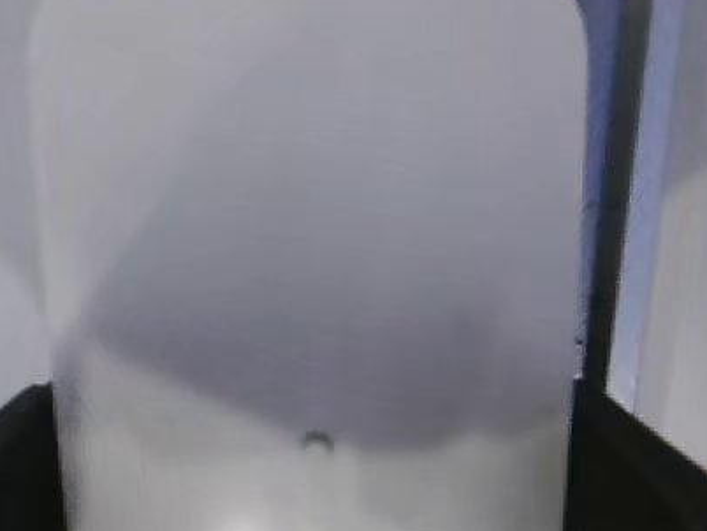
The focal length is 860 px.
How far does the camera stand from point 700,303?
145mm

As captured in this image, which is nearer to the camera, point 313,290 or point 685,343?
point 313,290

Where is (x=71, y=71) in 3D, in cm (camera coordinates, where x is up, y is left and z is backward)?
(2.0, 2.9, -8.8)

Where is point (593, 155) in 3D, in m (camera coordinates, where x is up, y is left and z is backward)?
(0.017, -0.037, -0.136)

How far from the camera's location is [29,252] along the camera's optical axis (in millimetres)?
134

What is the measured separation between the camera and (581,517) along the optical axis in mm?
106

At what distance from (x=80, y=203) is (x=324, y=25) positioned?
32mm

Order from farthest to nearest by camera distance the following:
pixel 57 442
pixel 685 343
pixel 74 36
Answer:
pixel 685 343
pixel 57 442
pixel 74 36

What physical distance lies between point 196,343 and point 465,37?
0.04m

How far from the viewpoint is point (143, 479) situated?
0.10 m

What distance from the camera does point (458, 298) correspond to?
0.10 meters

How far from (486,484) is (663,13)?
0.246ft

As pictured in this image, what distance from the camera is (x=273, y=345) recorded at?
0.10m

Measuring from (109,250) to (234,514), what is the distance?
0.114 ft

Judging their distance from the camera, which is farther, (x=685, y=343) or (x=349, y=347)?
(x=685, y=343)

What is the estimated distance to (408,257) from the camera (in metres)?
0.10

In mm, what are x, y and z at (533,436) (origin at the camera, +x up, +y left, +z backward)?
(-20, -21, -104)

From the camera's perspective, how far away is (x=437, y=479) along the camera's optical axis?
0.338 ft

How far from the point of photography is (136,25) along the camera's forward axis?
87 mm

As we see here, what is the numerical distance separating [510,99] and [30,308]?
0.09 metres

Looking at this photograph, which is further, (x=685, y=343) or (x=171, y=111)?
(x=685, y=343)

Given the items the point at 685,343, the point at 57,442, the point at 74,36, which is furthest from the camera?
the point at 685,343

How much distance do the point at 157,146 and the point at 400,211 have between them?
2.7 centimetres
